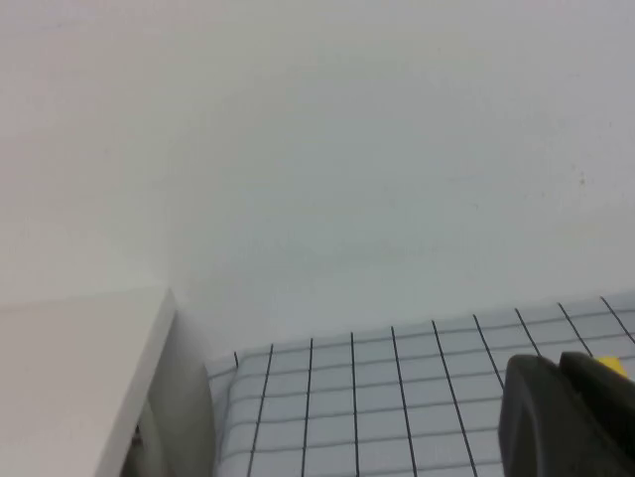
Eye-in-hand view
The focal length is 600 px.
<question>How far away from the viewer does the point at (225, 326) sit?</question>
<answer>27.7 inches</answer>
<question>How far away from the viewer does the point at (185, 79) sit?</question>
<answer>22.9 inches</answer>
<question>How far away from the viewer does the point at (596, 166) sit?</question>
<answer>24.5 inches</answer>
<question>How far away from the viewer does the point at (308, 77) sit?</question>
<answer>22.8 inches</answer>
<question>How far away from the viewer does the point at (248, 145) sit?</question>
<answer>24.0 inches</answer>
<question>How far away from the viewer does the point at (595, 225) sit?</question>
<answer>25.5 inches</answer>
<question>Need depth of the point at (168, 184) from the camera.</question>
<answer>24.8 inches</answer>
<question>What's the spatial distance between the point at (595, 225) and the point at (308, 77)?</question>
<answer>13.5 inches</answer>
